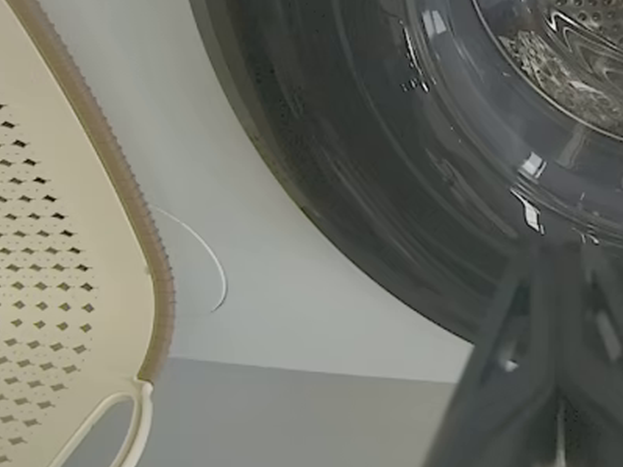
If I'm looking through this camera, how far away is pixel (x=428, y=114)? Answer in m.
0.374

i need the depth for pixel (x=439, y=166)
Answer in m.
0.381

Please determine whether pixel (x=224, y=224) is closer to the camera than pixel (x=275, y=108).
No.

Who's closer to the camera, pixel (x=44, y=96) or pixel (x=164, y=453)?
pixel (x=44, y=96)

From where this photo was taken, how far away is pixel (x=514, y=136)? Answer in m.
0.400

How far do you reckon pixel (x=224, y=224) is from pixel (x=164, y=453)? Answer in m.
0.281

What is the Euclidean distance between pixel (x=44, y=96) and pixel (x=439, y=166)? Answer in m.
0.201

